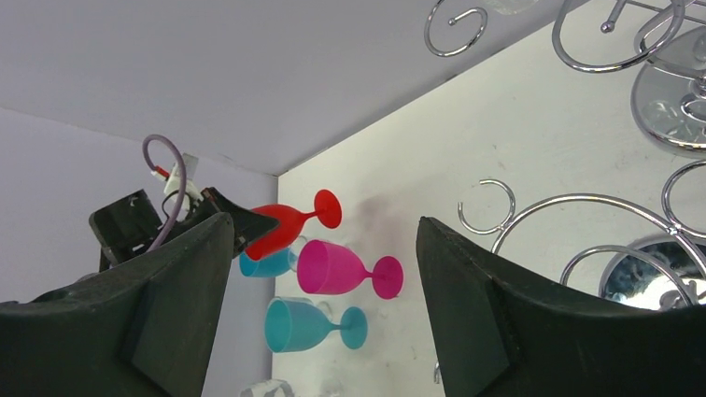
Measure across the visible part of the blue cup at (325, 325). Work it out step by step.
Actual size ~ 18.3 cm
Endpoints: (265, 325), (367, 325)
Size in the image = 367 - 265 = 102 px
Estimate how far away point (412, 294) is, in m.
0.66
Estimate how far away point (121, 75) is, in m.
0.69
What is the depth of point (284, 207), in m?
0.66
